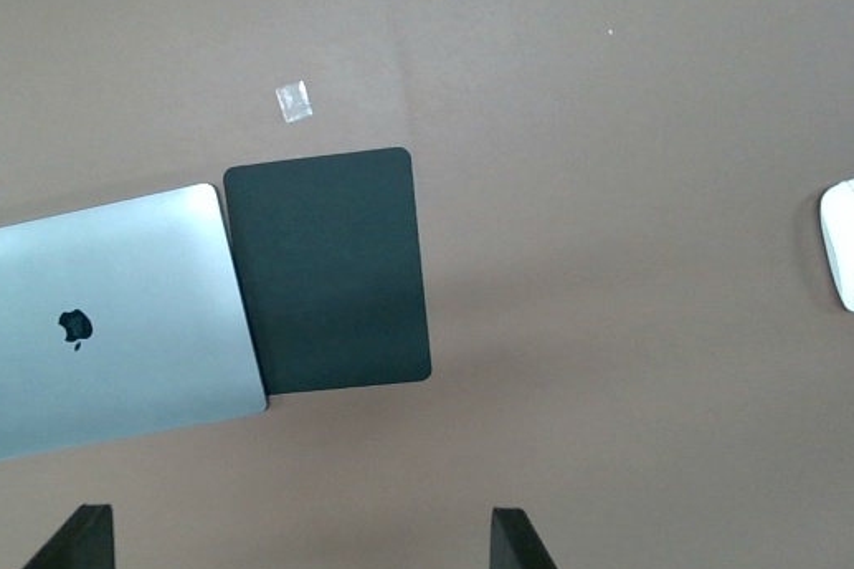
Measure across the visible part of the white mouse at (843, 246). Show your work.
Actual size ≈ 10.3 cm
Edge pixels: (843, 182), (843, 303)
Apparent size = 303 - 182 = 121 px
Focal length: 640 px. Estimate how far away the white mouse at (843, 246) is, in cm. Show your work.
Distance = focal length * actual size / apparent size = 640 * 10.3 / 121 = 54.5 cm
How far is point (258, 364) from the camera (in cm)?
57.4
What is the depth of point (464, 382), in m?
0.576
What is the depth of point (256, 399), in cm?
57.5
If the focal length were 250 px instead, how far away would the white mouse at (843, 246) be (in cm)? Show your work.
Distance = focal length * actual size / apparent size = 250 * 10.3 / 121 = 21.3 cm
